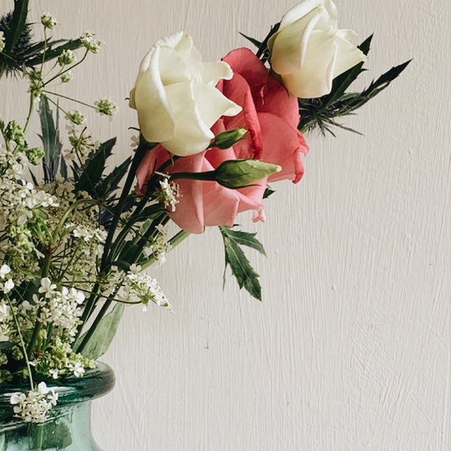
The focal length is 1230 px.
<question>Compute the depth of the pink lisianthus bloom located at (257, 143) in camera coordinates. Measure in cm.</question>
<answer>42.7 centimeters</answer>
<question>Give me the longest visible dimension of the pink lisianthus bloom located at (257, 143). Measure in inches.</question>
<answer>2.4 inches</answer>
